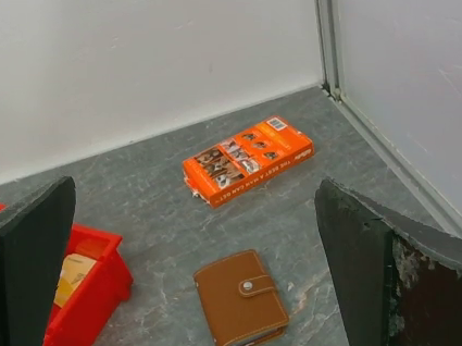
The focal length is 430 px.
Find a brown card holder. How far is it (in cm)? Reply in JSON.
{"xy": [246, 313], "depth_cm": 43.6}
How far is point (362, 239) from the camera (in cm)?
10.8
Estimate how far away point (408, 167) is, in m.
0.58
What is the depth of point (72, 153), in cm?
82.1
